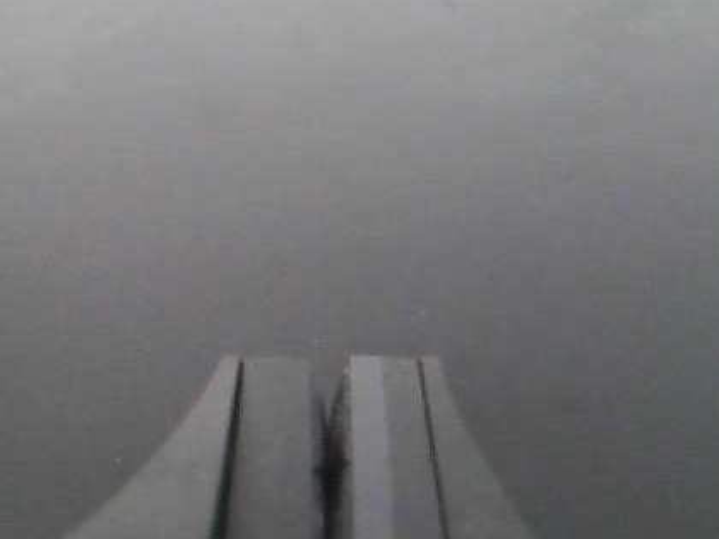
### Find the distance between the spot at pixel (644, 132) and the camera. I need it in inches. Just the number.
16.0

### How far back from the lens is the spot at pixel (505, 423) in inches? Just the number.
11.7

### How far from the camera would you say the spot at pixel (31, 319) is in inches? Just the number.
12.4

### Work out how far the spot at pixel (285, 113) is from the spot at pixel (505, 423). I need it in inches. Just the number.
8.7

